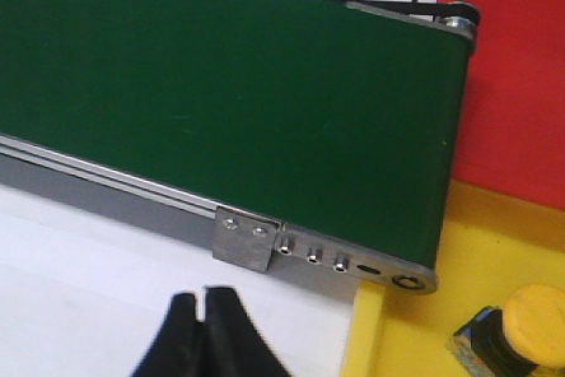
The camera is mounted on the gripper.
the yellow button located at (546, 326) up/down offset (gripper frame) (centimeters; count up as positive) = -9.7
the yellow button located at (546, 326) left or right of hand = right
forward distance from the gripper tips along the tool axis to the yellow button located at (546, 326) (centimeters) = 14.6
